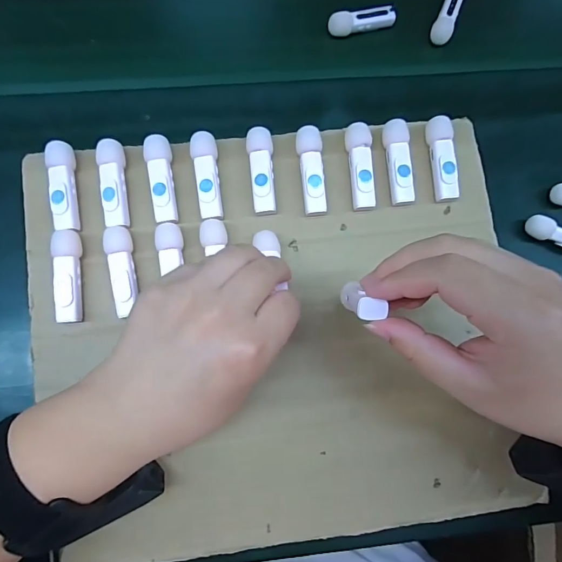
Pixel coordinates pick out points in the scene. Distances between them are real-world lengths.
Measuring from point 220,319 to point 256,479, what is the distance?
146 mm

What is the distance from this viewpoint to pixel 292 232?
0.996 ft

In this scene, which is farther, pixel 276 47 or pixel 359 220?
pixel 276 47

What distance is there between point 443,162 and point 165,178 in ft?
0.677

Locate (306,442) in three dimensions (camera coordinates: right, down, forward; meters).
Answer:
(0.018, 0.115, 0.279)

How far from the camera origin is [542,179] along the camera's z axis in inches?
15.14

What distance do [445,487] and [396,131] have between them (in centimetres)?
26.2

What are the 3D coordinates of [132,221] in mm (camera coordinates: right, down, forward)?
(-110, -43, 292)

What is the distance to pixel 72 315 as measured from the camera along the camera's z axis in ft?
0.875

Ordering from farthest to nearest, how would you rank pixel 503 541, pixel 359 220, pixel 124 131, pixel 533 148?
pixel 503 541, pixel 533 148, pixel 124 131, pixel 359 220

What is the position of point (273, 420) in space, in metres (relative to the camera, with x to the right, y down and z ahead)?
(-0.006, 0.099, 0.277)

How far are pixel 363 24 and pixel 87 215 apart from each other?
0.312 metres

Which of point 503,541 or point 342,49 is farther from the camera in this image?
point 503,541

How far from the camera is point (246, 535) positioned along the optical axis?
0.870ft

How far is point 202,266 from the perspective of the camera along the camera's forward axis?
0.214 meters

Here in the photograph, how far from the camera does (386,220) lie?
30.8 cm

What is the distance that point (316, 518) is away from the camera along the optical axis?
271 mm

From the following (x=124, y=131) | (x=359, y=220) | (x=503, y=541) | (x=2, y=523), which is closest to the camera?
(x=2, y=523)

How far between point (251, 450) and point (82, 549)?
0.422ft

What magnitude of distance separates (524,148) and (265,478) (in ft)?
1.227

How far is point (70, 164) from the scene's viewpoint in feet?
0.929

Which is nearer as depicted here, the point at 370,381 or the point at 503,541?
the point at 370,381

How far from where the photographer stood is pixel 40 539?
0.584 ft
